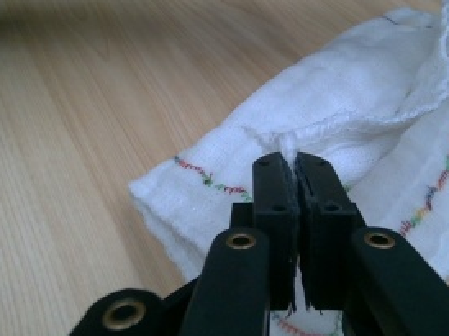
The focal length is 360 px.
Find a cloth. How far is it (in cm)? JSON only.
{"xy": [372, 105], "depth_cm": 20.6}
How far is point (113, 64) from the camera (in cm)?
24.1
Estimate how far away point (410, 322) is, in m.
0.05
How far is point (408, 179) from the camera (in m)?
0.22
